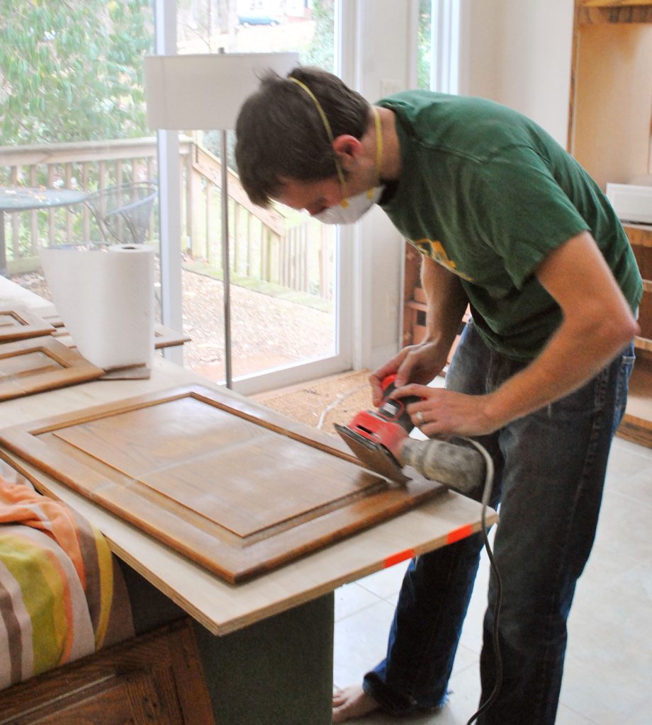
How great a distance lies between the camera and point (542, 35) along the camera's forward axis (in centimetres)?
379

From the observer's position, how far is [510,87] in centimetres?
399

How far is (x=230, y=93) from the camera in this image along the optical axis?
2.32 metres

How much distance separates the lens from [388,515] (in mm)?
1160

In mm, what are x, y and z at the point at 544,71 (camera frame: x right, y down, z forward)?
(960, -1278, 3816)

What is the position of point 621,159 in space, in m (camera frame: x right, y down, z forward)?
(1.26, -0.86, 3.69)

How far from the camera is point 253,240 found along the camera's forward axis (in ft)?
12.3

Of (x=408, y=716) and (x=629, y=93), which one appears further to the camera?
(x=629, y=93)

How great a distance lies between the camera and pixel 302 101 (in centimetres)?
117

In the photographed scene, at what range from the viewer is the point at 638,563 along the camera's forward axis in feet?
8.17

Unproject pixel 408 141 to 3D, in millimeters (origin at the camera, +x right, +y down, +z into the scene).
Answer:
(119, -319, 1251)

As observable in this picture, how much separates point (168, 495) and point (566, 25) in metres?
3.21

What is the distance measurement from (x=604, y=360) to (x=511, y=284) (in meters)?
0.21

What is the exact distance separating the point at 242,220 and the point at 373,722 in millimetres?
2356

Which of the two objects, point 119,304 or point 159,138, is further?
point 159,138

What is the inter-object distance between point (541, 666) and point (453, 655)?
14.9 inches

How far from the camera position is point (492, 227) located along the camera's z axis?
3.79 feet

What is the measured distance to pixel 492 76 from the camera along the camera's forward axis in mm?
4066

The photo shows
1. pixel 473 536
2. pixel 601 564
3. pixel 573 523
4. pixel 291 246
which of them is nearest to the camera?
pixel 573 523

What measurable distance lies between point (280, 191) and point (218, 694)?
75 cm

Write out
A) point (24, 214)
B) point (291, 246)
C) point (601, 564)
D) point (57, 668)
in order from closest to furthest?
1. point (57, 668)
2. point (601, 564)
3. point (24, 214)
4. point (291, 246)

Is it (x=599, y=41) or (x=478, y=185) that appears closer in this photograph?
(x=478, y=185)

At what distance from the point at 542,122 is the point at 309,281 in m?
1.25
